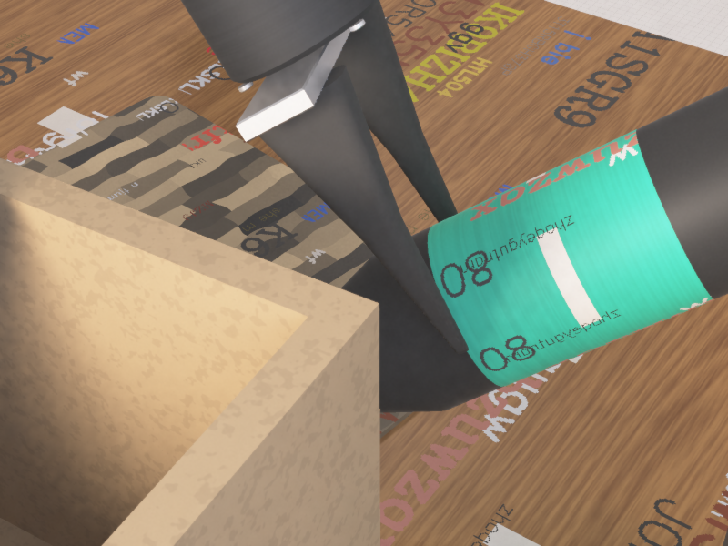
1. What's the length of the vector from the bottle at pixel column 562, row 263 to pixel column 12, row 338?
approx. 17 cm
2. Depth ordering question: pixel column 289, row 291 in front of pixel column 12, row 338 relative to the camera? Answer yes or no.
yes
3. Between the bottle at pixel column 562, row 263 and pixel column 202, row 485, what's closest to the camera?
pixel column 202, row 485
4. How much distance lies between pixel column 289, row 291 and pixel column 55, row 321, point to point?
approx. 9 cm
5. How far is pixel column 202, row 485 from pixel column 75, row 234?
approx. 10 cm
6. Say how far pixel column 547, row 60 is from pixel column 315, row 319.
approx. 45 cm
